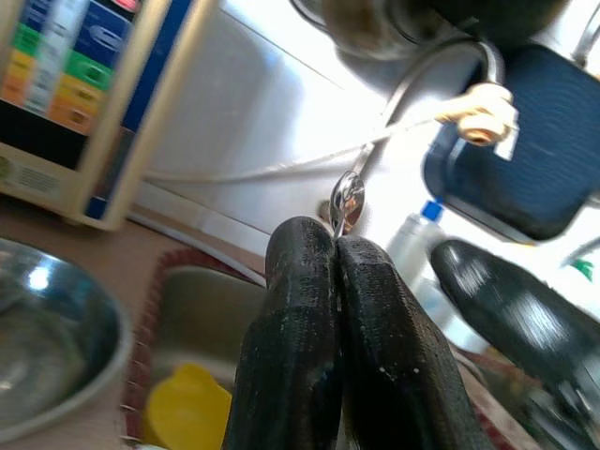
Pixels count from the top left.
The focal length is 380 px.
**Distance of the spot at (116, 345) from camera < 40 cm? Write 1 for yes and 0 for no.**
1

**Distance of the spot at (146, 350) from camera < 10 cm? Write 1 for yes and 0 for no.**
0

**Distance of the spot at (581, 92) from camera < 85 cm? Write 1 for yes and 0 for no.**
1

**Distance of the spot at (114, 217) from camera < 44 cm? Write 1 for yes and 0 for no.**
1

